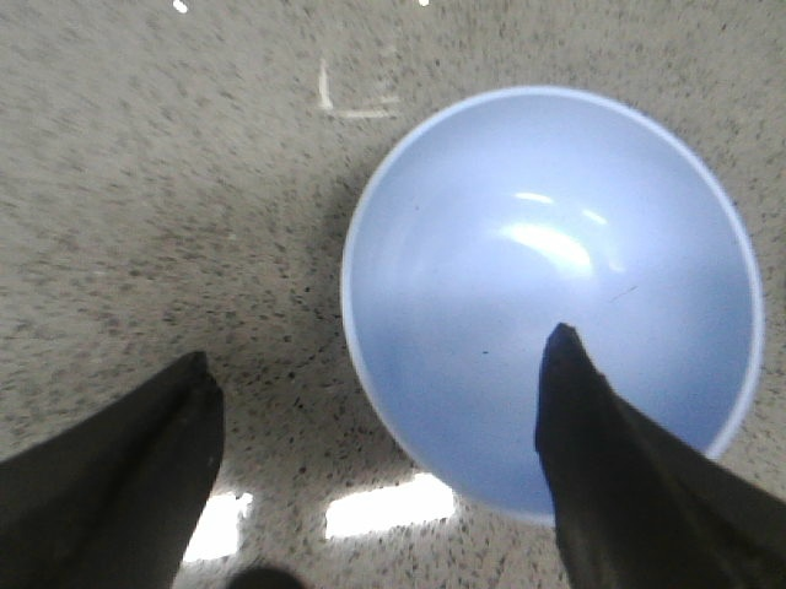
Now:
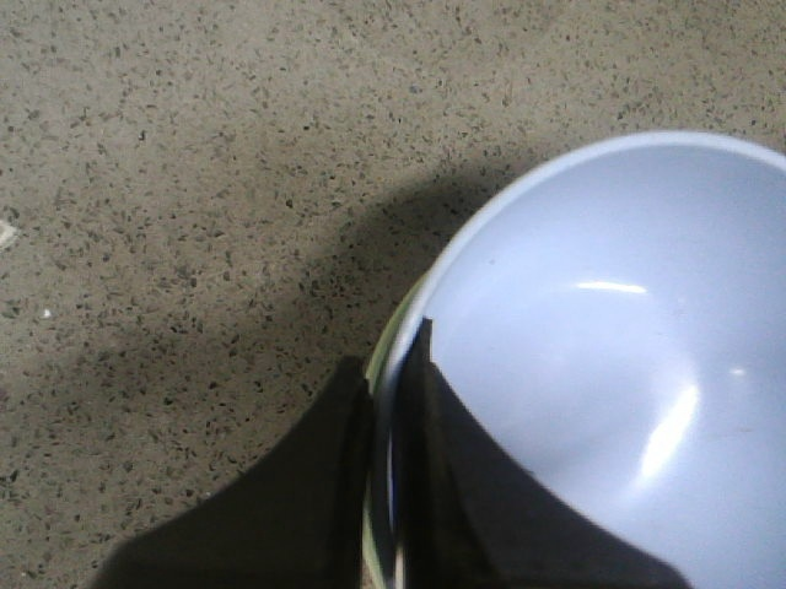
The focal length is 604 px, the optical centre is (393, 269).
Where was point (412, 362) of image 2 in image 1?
on the gripper
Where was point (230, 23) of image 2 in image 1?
out of view
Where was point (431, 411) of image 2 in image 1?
on the gripper
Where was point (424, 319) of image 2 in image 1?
moved
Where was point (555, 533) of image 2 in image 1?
on the gripper
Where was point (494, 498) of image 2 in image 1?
on the gripper
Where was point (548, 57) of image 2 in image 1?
out of view
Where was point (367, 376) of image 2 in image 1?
on the gripper
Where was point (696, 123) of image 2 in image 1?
out of view
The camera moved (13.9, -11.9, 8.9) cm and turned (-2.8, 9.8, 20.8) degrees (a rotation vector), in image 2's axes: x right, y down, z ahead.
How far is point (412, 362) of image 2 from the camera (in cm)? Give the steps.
Same point in image 1: it moves with the camera, so can't triangulate
Estimated depth ~ 11.1 cm
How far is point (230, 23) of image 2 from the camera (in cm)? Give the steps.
Same point in image 1: out of view, so can't triangulate
Estimated depth ~ 22.0 cm
